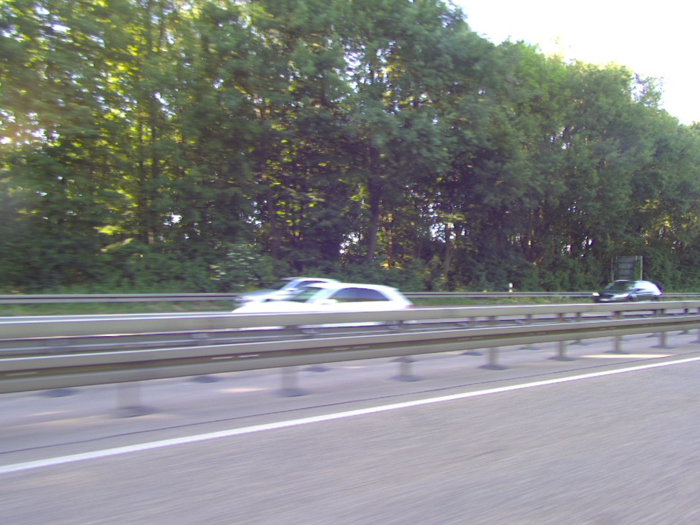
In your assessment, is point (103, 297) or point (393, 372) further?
point (103, 297)

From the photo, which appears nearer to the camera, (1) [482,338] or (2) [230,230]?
(1) [482,338]

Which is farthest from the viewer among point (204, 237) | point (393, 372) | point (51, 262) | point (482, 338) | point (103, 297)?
point (204, 237)

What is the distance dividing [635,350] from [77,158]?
21.3 m

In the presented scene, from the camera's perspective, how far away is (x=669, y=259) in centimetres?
5188

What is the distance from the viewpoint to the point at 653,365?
27.6 feet

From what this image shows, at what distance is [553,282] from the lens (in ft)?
131

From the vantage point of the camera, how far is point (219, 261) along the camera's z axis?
2320cm

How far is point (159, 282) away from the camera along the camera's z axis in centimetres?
2231

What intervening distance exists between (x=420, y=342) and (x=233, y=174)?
18.1m

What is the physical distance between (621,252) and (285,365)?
151 feet

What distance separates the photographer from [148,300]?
1901 cm

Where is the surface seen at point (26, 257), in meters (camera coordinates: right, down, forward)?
(-13.60, -0.20, 19.20)

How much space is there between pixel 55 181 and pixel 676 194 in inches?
1884

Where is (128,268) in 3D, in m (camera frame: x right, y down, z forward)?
(-10.23, 0.25, 21.40)

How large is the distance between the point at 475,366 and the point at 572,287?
1219 inches

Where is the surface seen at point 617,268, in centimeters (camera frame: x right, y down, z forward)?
(2408, 54, 4475)

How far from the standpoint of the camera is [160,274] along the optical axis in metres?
22.5

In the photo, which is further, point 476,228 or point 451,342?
point 476,228

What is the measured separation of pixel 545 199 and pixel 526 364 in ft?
110

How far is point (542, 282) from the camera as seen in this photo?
39.9 metres

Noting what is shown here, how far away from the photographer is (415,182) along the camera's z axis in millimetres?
32794

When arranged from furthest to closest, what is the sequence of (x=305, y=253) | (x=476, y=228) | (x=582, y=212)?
(x=582, y=212), (x=476, y=228), (x=305, y=253)
